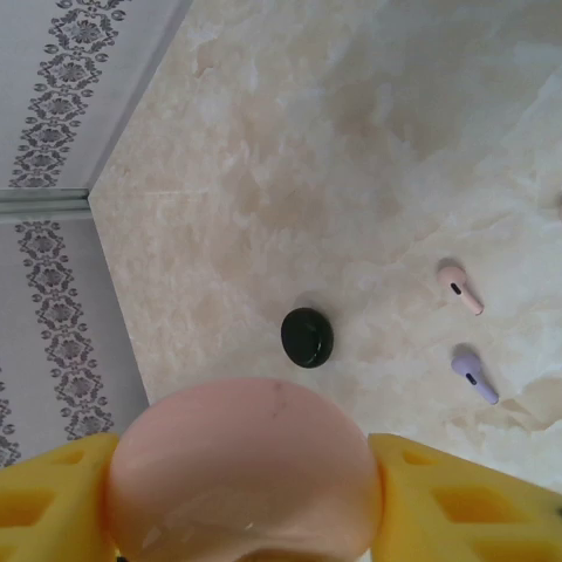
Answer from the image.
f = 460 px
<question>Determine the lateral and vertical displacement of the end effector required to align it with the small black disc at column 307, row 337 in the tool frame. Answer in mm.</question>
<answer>Right 52 millimetres / down 122 millimetres.</answer>
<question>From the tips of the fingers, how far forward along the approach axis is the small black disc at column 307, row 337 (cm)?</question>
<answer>24 centimetres.</answer>
